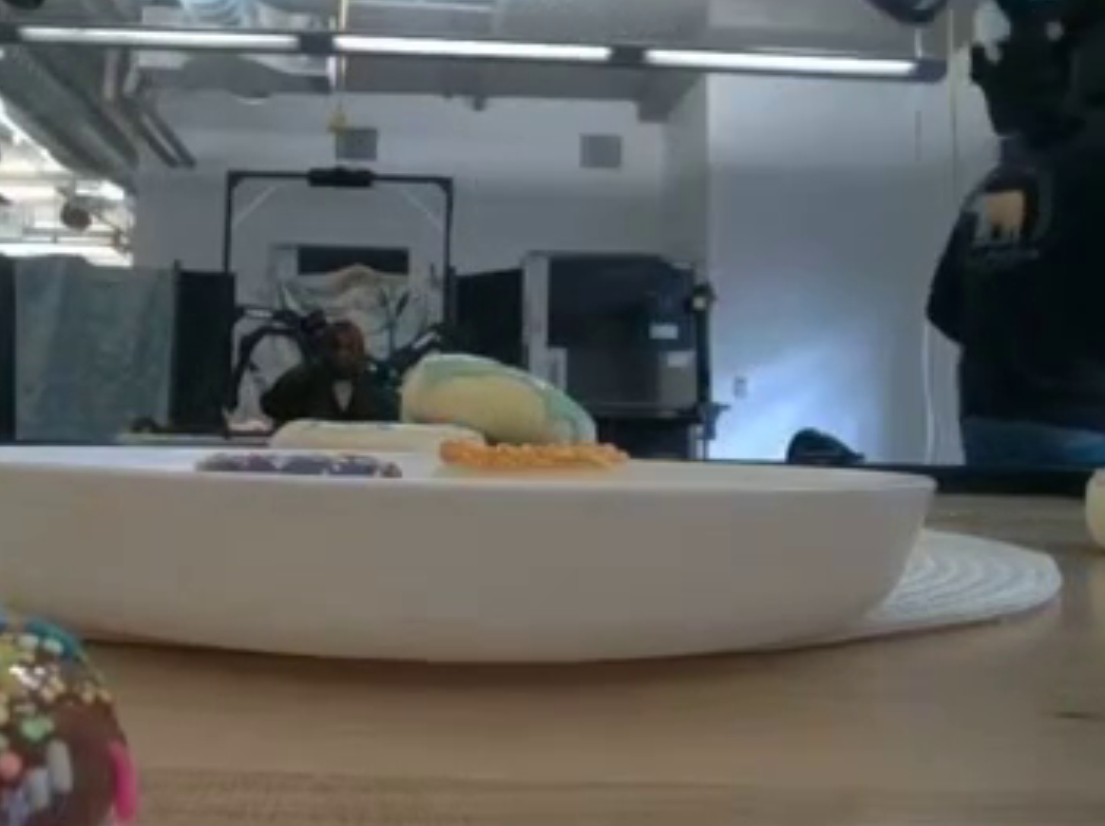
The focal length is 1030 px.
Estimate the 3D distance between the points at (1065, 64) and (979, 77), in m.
0.075
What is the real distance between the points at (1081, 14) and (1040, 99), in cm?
3.0
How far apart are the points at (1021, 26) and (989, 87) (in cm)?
2.5
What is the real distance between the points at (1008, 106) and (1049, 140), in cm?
4.4
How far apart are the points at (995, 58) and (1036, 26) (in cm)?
2.2
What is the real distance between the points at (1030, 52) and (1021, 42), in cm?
0.5
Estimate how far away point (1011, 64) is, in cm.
35.1
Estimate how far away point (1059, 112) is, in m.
0.295
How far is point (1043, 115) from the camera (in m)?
0.371
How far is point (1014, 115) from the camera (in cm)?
36.6
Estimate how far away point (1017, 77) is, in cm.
35.1
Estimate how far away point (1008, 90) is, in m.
0.368
